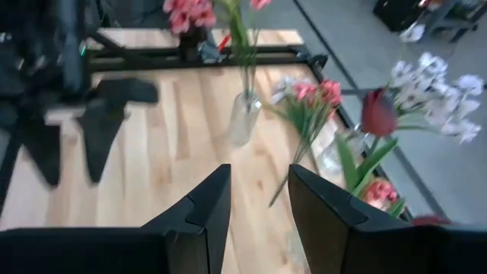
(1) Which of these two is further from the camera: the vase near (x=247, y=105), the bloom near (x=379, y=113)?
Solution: the vase
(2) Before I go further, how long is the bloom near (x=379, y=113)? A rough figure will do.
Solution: 2 in
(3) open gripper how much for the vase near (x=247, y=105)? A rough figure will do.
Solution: 2 in
